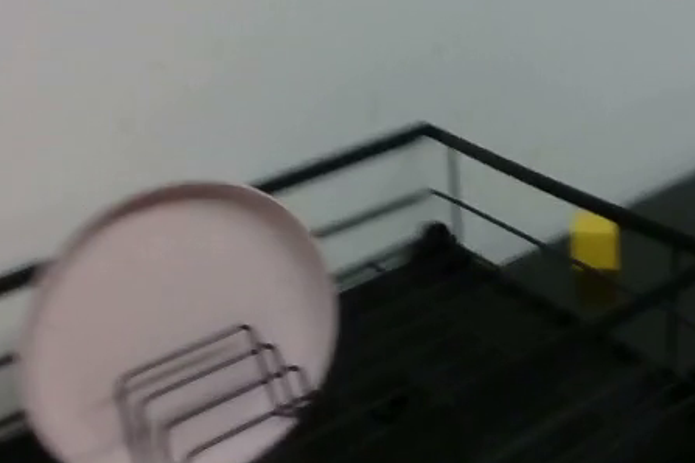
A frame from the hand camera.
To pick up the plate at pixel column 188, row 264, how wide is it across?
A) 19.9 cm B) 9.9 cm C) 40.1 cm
A)

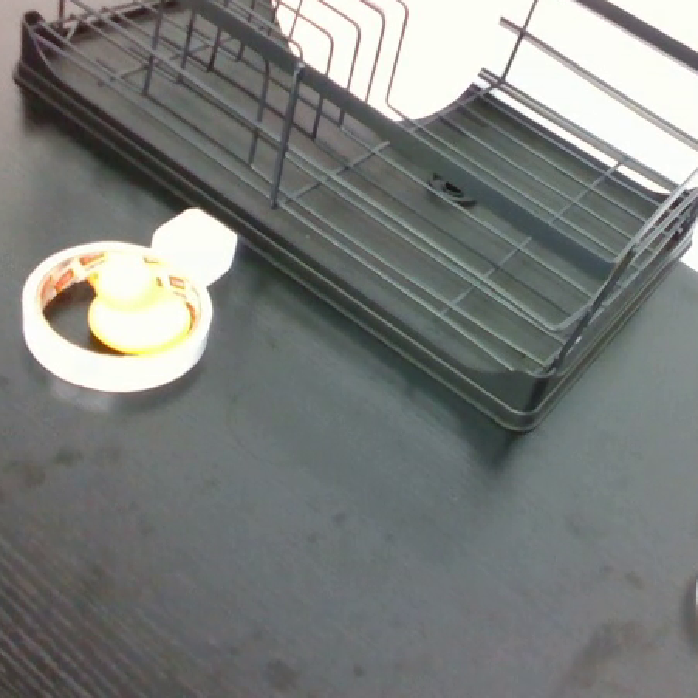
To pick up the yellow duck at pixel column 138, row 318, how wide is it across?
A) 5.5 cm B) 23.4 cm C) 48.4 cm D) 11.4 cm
A)

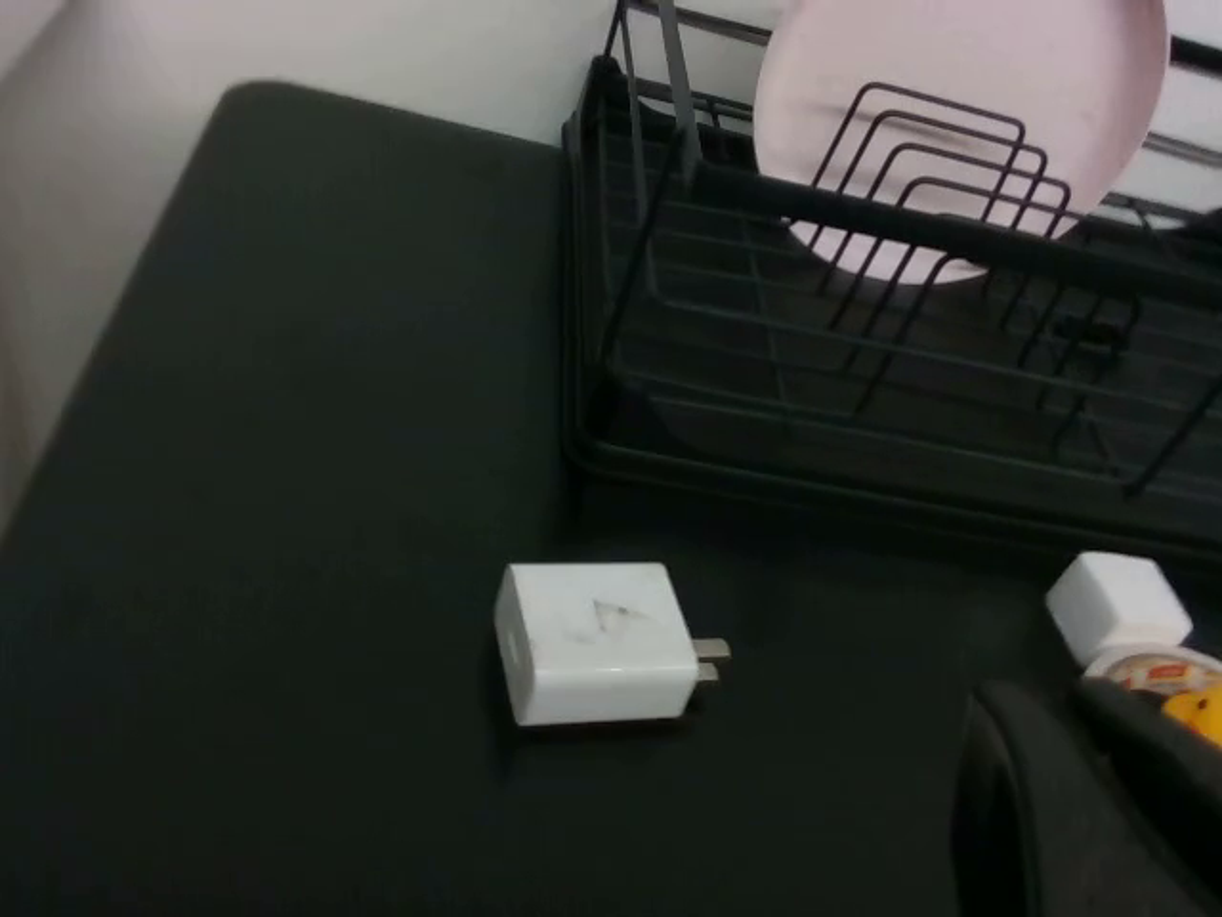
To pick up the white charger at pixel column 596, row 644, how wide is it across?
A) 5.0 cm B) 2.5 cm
A)

